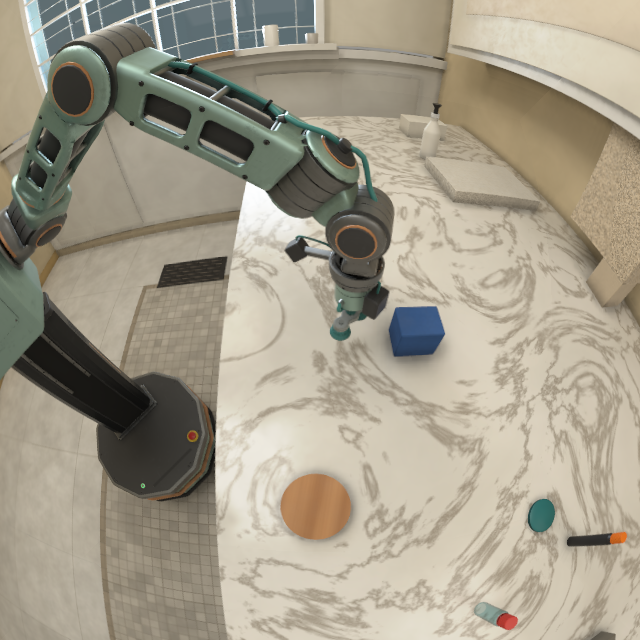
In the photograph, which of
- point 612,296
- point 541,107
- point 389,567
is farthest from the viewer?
point 541,107

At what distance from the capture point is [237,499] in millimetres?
371

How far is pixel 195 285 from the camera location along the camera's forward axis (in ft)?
5.954

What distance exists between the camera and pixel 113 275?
6.324ft

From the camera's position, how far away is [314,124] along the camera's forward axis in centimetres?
125.5

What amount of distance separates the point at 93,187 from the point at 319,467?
8.482 feet

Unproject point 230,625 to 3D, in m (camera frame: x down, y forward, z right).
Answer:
(0.441, 0.247, -0.129)

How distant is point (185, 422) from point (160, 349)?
26.19 inches

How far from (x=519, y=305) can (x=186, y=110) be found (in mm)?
711

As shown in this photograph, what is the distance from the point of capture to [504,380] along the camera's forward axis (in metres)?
0.474

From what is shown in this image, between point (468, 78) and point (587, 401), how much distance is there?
5.687 ft

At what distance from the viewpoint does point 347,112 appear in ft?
5.304

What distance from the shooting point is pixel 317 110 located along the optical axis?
5.226 feet

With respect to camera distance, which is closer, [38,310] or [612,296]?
[38,310]

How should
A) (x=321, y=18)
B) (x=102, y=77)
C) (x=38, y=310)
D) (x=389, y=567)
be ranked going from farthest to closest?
(x=321, y=18) → (x=38, y=310) → (x=389, y=567) → (x=102, y=77)

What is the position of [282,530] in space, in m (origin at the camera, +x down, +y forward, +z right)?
(0.301, 0.346, -0.054)

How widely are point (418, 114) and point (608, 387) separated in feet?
6.534

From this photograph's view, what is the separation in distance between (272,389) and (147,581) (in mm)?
1333

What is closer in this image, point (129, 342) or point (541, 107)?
point (541, 107)

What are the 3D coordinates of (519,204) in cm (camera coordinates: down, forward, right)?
(-40.5, 81.6, 69.9)

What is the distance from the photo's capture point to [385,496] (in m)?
0.374

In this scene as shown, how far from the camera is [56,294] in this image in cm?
184.2
